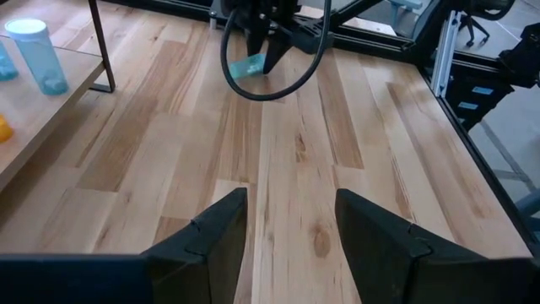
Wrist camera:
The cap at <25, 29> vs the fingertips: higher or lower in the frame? The cap at <25, 29> is higher in the frame.
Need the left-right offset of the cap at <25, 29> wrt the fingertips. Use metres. About 0.21 m left, I think.
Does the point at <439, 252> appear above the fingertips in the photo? No.
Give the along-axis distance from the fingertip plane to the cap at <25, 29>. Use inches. 6 in ahead.
